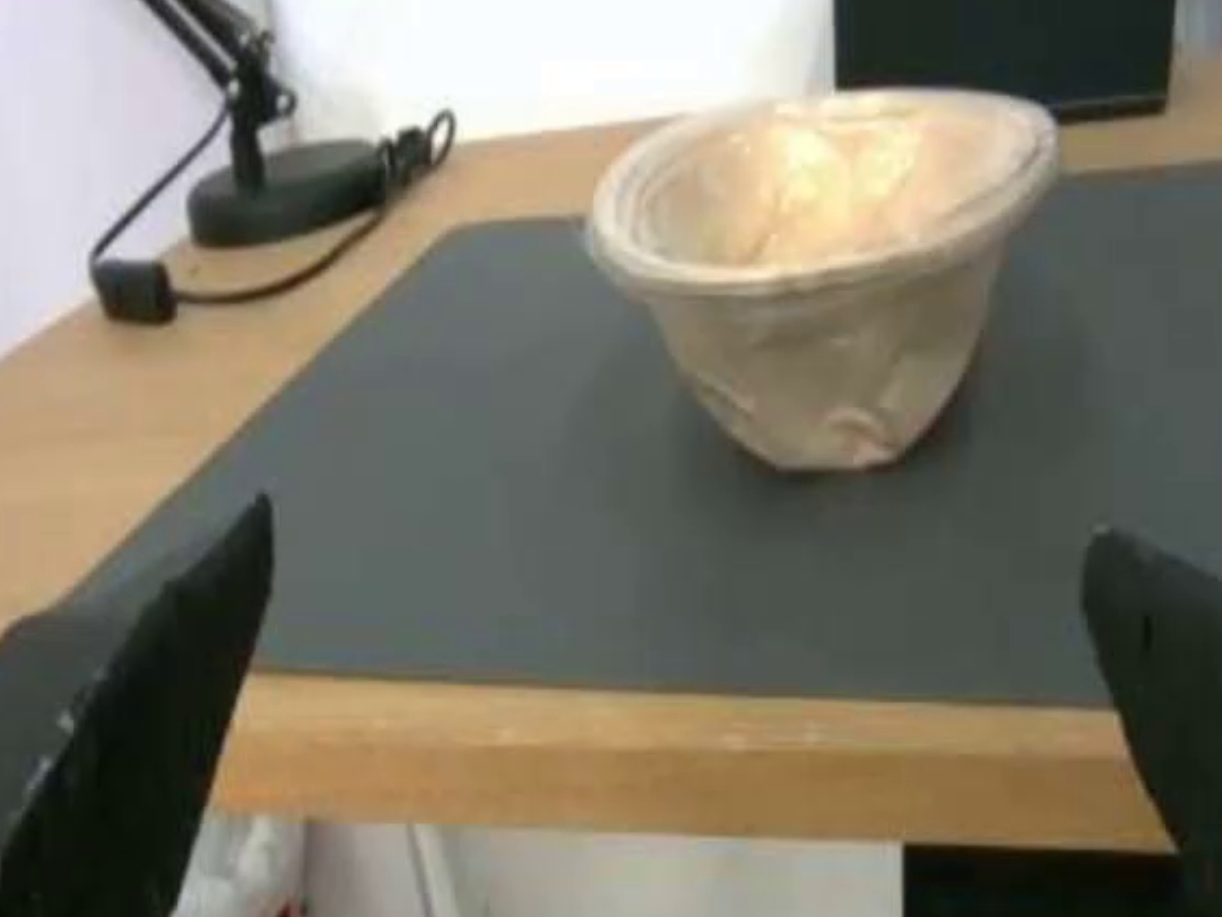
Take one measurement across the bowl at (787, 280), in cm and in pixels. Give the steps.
True size ≈ 11.6 cm
Endpoints: (609, 280), (995, 280)
Size in the image = 995 - 609 = 386 px
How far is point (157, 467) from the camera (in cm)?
44.9
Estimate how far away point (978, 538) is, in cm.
31.1
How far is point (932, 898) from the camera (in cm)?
128.9
